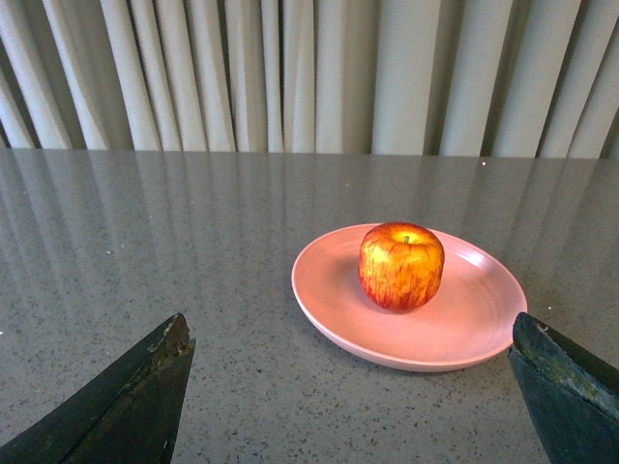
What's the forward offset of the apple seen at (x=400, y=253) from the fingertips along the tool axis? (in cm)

17.2

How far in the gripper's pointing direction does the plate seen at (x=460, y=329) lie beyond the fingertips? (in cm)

15.6

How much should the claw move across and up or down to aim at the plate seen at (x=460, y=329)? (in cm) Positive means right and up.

(+11.5, -15.1)

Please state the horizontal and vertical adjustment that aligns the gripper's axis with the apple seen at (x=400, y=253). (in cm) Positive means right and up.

(+6.1, -8.9)

